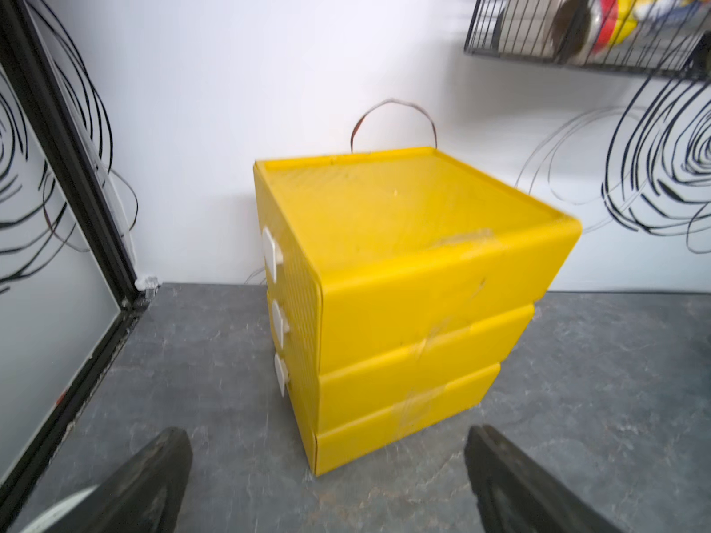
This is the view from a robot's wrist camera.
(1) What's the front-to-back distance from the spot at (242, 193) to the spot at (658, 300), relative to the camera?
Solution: ~0.139 m
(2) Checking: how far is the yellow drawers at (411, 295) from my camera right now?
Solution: ~0.183 m
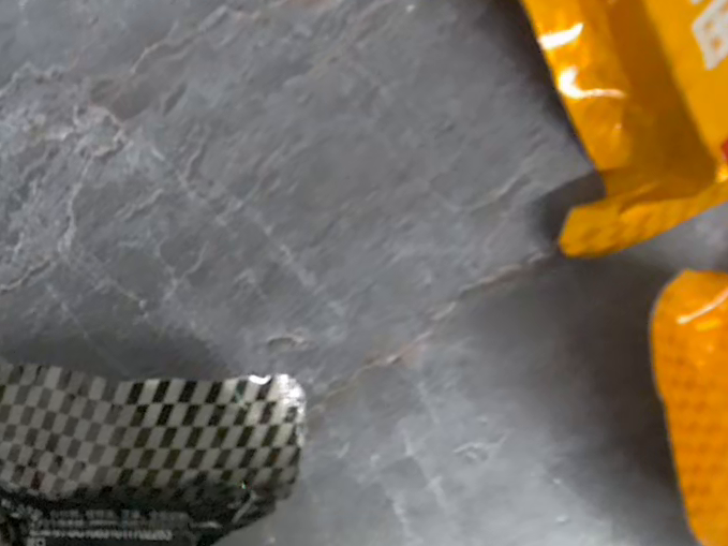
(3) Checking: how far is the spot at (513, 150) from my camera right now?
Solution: ~0.157 m
